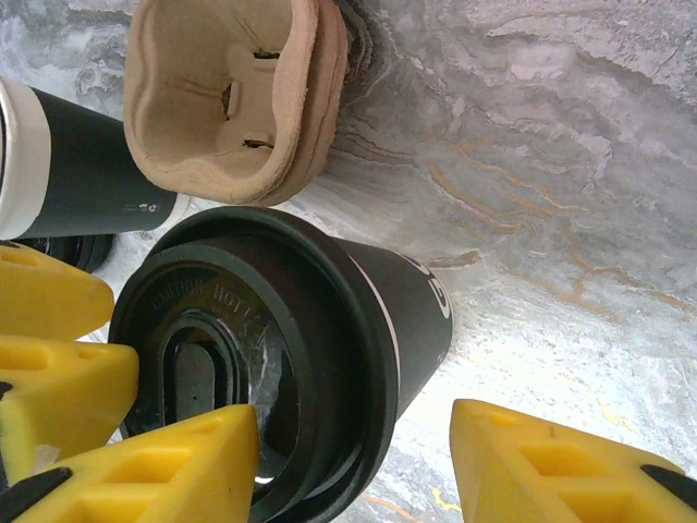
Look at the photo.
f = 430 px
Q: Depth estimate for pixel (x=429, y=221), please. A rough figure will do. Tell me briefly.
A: I'd estimate 20 cm.
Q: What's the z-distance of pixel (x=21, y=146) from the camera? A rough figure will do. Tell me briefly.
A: Roughly 19 cm from the viewpoint.
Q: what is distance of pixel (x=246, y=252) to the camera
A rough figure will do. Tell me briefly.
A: That's 10 cm.
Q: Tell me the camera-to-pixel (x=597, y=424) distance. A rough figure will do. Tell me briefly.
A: 17 cm from the camera.
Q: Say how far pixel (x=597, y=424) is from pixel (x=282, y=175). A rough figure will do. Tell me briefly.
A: Just about 16 cm.
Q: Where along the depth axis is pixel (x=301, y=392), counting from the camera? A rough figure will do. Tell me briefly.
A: Looks like 9 cm.
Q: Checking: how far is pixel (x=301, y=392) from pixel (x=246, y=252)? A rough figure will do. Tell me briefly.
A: It comes to 3 cm.
